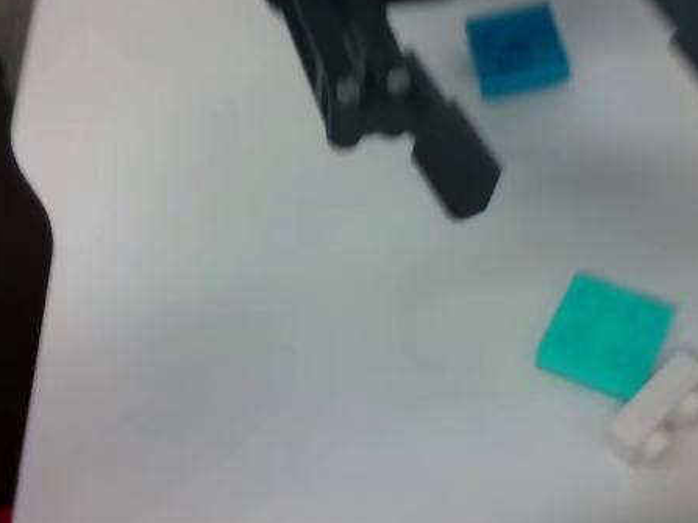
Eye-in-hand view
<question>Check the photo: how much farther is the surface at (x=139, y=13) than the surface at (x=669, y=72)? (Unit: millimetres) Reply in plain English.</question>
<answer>Taking the surface at (x=669, y=72) as the reference, the surface at (x=139, y=13) is farther away by 62 mm.</answer>
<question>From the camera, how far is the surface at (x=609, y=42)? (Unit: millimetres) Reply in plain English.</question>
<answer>By my estimate, the surface at (x=609, y=42) is 339 mm from the camera.</answer>
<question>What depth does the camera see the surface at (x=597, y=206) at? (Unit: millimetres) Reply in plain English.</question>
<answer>From where the picture was taken, the surface at (x=597, y=206) is about 306 mm away.</answer>
